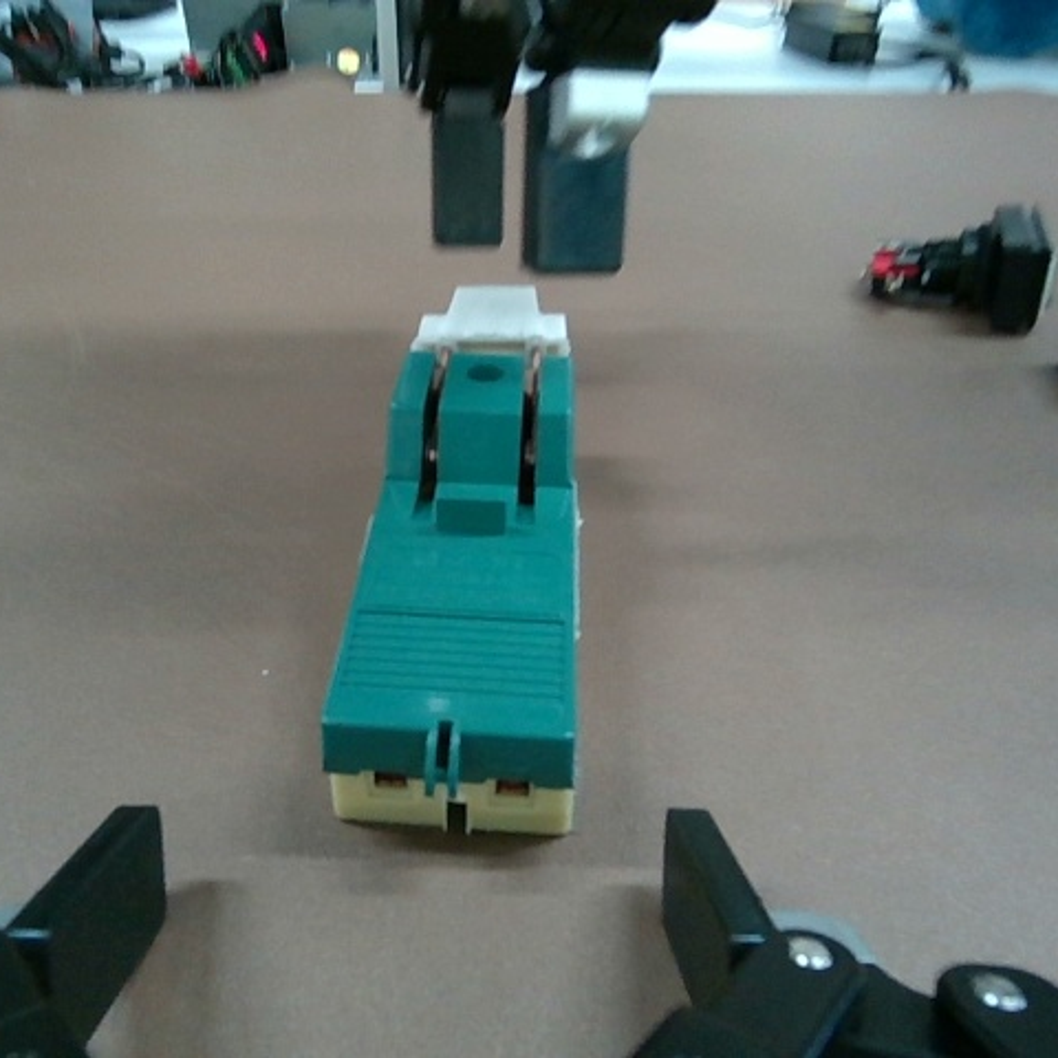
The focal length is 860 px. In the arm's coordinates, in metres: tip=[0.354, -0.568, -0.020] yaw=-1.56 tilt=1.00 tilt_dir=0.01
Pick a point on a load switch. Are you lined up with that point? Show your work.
Load switch: pixel (459, 642)
Where the gripper would land, going straight down: (416, 861)
Gap right in the image ~ 0.008 m
Gap up in the image ~ 0.020 m
Image right, in the arm's axes = (cos(yaw), sin(yaw)) = (cos(-1.56), sin(-1.56)) = (0.011, -1.000)
Image up, in the arm's axes = (-sin(yaw), cos(yaw)) = (1.000, 0.011)
Move = gap right * image right + gap up * image up = 0.008 * (0.011, -1.000) + 0.020 * (1.000, 0.011) = (0.020, -0.008) m
New position = tip + move = (0.354, -0.568) + (0.020, -0.008) = (0.374, -0.576) m
Length of the move = sqrt(0.020**2 + (-0.008)**2) = 0.022 m
Lined up (within 0.02 m)? 0.022 >= 0.02, so no
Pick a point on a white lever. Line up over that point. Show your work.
White lever: pixel (492, 322)
Where the gripper would land, going straight down: (416, 861)
Gap right in the image ~ 0.016 m
Gap up in the image ~ 0.114 m
Image right, in the arm's axes = (cos(yaw), sin(yaw)) = (cos(-1.56), sin(-1.56)) = (0.011, -1.000)
Image up, in the arm's axes = (-sin(yaw), cos(yaw)) = (1.000, 0.011)
Move = gap right * image right + gap up * image up = 0.016 * (0.011, -1.000) + 0.114 * (1.000, 0.011) = (0.114, -0.015) m
New position = tip + move = (0.354, -0.568) + (0.114, -0.015) = (0.468, -0.583) m
Length of the move = sqrt(0.114**2 + (-0.015)**2) = 0.115 m
Lined up to begin with (within 0.02 m)? 0.115 >= 0.02, so no
